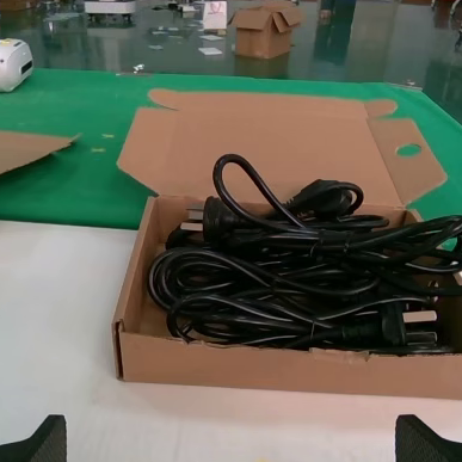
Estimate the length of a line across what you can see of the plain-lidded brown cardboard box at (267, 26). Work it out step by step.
Real span ≈ 42.4 cm
Edge pixels: (267, 1), (267, 57)
Span in the image = 57 − 1 = 56 px
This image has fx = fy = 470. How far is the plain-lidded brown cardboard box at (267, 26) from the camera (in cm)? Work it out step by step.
Distance from the camera = focal length × real span ÷ span in the image = 470 × 42.4 ÷ 56 = 355.9 cm
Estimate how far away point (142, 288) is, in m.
0.37
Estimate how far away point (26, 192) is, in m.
0.53
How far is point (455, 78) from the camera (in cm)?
373.0
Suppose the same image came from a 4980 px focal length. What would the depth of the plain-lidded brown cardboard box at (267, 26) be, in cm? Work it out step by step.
Distance from the camera = focal length × real span ÷ span in the image = 4980 × 42.4 ÷ 56 = 3770.6 cm
